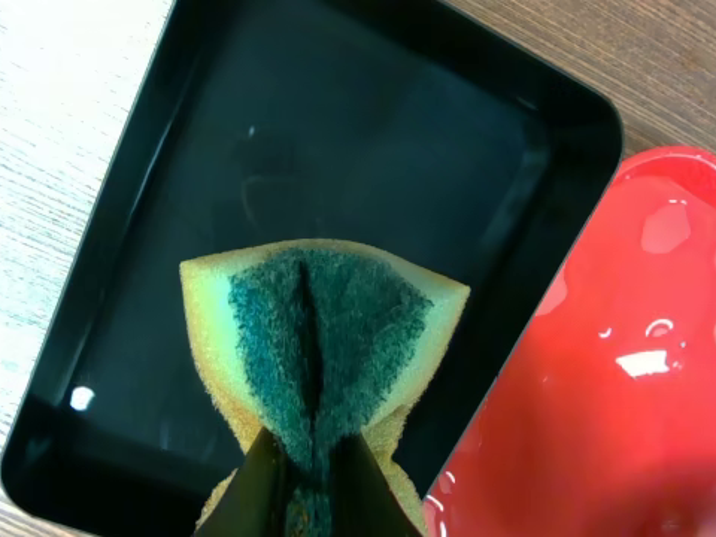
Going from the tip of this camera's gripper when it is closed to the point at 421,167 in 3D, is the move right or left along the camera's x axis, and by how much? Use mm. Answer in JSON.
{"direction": "right", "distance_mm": 40}

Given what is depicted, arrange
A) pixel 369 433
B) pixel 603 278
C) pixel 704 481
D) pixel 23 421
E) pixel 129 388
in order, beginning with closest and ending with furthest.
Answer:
pixel 369 433 → pixel 23 421 → pixel 129 388 → pixel 603 278 → pixel 704 481

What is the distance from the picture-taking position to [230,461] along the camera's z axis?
0.256 m

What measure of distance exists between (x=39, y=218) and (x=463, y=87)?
0.680ft

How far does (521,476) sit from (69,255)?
27.4 cm

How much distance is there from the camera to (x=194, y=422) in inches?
9.73

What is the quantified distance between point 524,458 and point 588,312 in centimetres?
9.2

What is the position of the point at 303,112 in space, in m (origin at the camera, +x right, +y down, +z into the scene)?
(-0.025, -0.072, 0.222)

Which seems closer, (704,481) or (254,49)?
(254,49)

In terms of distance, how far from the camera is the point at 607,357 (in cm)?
28.0

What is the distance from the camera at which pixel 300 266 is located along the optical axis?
0.089 metres

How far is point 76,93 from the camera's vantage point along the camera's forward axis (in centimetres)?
20.3

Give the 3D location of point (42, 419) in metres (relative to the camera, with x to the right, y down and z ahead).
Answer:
(-0.150, 0.072, 0.216)

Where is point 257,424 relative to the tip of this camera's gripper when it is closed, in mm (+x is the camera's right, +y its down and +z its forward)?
(-8, -6, -10)

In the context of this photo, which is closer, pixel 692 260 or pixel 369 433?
pixel 369 433

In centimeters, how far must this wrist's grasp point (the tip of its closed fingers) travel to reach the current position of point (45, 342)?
15.3

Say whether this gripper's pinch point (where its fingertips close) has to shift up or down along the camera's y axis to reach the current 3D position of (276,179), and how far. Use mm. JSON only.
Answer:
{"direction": "up", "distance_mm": 76}

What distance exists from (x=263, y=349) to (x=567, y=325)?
0.230 meters

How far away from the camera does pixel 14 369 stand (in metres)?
0.225

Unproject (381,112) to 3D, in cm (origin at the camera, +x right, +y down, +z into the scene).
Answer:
(1.0, -7.3, 22.8)

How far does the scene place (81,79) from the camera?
202mm

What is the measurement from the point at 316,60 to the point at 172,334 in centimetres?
14.8

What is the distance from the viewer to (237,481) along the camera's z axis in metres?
0.067

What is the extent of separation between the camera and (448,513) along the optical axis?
0.947 feet

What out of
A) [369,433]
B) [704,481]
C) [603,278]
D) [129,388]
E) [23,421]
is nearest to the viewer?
[369,433]

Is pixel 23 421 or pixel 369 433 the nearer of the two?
pixel 369 433

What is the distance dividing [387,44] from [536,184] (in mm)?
99
